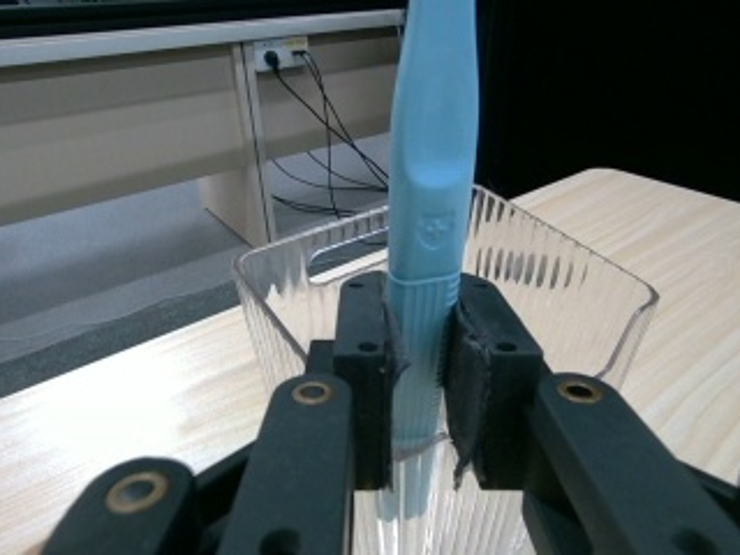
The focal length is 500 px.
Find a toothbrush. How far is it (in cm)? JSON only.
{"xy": [433, 102], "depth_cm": 7.6}
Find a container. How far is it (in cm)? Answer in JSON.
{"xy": [583, 304], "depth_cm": 17.7}
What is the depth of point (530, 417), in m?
0.075
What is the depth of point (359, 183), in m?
1.895
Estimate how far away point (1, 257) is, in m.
1.829
